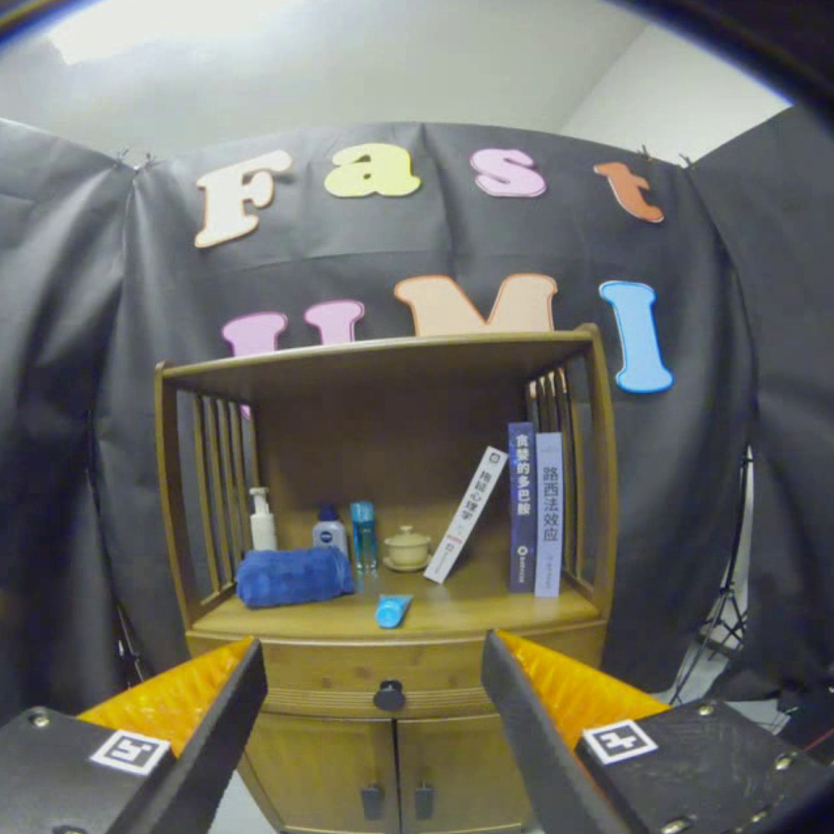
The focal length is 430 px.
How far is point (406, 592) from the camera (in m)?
0.632
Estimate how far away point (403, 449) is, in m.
0.808
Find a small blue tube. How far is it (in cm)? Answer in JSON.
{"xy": [390, 610], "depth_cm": 50.0}
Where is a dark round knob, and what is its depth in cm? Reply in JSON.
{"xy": [390, 695], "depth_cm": 45.5}
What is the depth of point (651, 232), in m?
0.742
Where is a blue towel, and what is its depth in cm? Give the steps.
Position in the image: (303, 575)
Opposite edges: (238, 581), (351, 572)
Apparent size = sqrt((351 - 238)^2 + (581 - 572)^2) = 113 px
Actual size ≈ 16.7 cm
Distance from the camera = focal length * actual size / apparent size = 430 * 16.7 / 113 = 63.5 cm
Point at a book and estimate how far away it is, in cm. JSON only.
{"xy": [524, 486], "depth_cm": 55.8}
